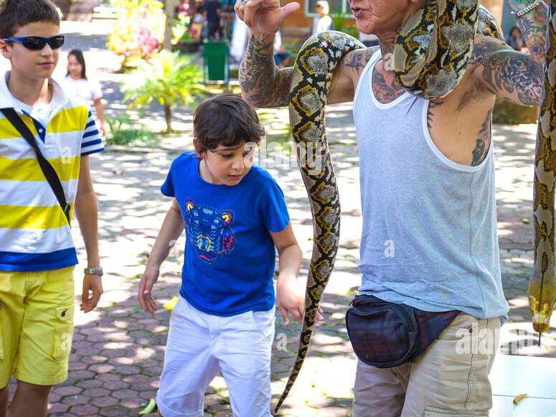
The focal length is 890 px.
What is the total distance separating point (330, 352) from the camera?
636 cm

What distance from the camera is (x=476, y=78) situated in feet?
10.1

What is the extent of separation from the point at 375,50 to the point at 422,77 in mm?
666

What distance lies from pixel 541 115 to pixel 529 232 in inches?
268

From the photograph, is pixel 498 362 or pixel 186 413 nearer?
pixel 186 413

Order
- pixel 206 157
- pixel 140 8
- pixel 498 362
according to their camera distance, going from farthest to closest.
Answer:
pixel 140 8 → pixel 498 362 → pixel 206 157

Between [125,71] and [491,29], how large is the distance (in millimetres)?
22111

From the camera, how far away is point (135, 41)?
2405 cm

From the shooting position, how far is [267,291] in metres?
4.17

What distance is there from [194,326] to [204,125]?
93 cm

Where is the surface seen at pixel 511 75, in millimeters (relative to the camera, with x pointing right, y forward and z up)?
(772, 2925, 440)

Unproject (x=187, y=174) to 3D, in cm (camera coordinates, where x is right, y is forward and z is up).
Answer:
(-43, 426, 16)

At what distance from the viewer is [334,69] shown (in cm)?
367

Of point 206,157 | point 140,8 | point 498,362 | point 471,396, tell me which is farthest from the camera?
point 140,8

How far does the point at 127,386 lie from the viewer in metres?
5.82

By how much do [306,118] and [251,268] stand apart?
2.67 feet

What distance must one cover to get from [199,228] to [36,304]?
0.89 metres

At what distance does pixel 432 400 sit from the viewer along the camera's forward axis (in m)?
3.03

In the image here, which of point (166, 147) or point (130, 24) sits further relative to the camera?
point (130, 24)

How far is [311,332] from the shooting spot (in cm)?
413

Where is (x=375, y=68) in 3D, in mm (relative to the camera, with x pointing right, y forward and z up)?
(369, 3349, 528)

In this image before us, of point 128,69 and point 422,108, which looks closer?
point 422,108

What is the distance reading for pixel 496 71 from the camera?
9.83 feet
